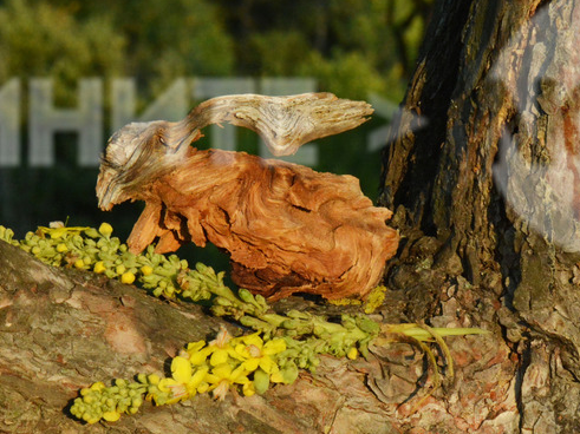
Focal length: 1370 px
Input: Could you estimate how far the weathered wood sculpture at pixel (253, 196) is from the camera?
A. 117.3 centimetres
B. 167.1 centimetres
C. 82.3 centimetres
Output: C. 82.3 centimetres
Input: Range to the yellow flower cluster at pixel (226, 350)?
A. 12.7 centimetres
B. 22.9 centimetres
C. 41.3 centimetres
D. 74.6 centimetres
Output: D. 74.6 centimetres
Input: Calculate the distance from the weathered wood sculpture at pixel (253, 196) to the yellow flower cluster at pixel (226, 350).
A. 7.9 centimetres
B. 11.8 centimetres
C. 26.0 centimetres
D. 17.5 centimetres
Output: B. 11.8 centimetres
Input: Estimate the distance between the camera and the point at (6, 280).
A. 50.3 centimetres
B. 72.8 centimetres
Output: B. 72.8 centimetres
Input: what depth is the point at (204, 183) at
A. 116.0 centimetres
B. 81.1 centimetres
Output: B. 81.1 centimetres
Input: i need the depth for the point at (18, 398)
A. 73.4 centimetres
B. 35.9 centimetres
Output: A. 73.4 centimetres
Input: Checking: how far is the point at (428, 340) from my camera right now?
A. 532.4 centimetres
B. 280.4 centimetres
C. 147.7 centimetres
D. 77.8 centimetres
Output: D. 77.8 centimetres
